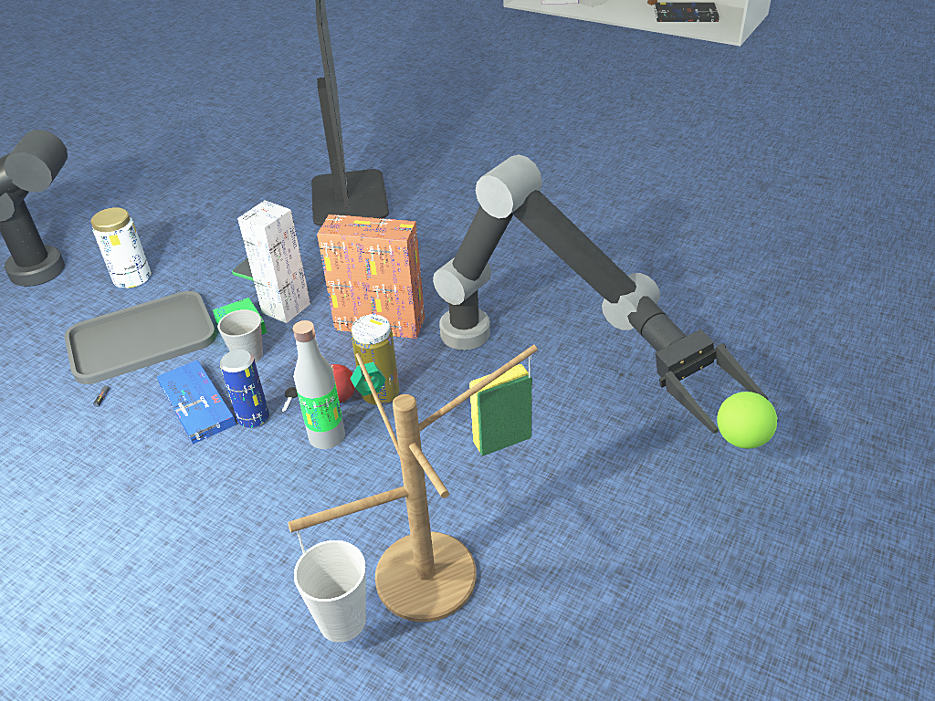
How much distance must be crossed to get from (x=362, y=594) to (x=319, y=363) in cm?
37.9

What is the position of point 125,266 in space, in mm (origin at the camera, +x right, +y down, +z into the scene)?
(-679, -168, 1653)

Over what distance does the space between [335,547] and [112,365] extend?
28.39 inches

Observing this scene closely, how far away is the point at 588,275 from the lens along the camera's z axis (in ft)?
4.435

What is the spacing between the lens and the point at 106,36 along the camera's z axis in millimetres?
2779

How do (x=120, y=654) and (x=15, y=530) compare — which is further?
(x=15, y=530)

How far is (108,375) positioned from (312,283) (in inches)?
16.69

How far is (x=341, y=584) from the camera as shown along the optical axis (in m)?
1.060

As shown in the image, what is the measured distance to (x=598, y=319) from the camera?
5.121ft

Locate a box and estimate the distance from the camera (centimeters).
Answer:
[195,402], 140.3 centimeters

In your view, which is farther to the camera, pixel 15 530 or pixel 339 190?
pixel 339 190

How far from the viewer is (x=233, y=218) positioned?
74.05 inches

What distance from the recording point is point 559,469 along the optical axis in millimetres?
1291

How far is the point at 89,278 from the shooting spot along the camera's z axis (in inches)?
67.92

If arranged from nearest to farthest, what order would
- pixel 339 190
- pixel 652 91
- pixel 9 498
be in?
pixel 9 498
pixel 339 190
pixel 652 91

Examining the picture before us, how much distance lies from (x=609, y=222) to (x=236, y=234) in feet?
2.688

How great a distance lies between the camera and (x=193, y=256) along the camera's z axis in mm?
1771

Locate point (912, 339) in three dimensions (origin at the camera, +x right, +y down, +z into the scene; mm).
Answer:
(795, -20, 1487)

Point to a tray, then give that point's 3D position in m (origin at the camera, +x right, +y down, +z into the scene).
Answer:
(138, 337), at (-0.621, -0.025, 1.570)
